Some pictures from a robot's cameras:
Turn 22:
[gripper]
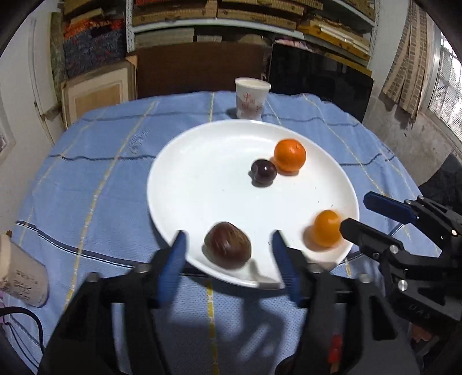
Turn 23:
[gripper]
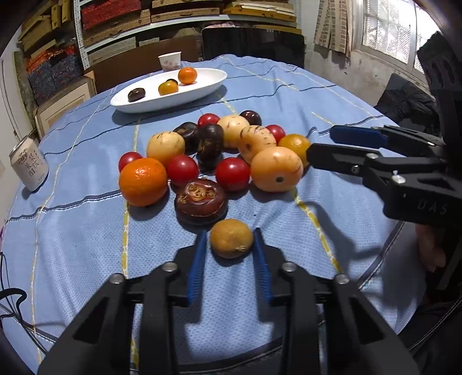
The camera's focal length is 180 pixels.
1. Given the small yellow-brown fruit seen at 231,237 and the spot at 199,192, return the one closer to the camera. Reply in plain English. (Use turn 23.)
The small yellow-brown fruit seen at 231,237 is closer.
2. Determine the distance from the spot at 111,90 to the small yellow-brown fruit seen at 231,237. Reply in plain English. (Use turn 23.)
Close to 70.3 cm.
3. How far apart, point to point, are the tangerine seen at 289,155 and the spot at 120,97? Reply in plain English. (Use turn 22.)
About 115.4 cm, straight-line.
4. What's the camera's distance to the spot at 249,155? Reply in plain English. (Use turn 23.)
The depth is 16.6 cm.
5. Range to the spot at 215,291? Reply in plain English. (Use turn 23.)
Roughly 10.3 cm.
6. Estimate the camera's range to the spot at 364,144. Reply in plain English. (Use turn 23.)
Close to 12.7 cm.
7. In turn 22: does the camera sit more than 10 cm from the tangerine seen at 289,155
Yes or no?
Yes
